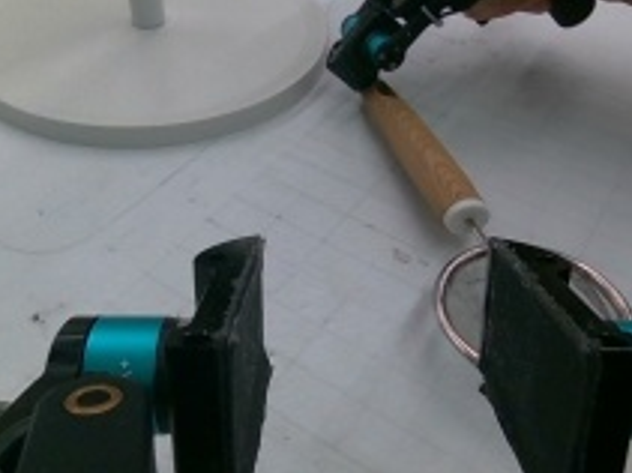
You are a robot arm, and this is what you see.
Depth of the point at <49, 471> from the viewer?
=> 2 inches
I'd like the distance from the camera to the point at <336, 193>.
=> 12 inches
How much distance separates the camera from the point at <390, 55>?
=> 13 inches
farther from camera: the point at <444, 450> than the point at <229, 291>? Return a boolean.
=> true
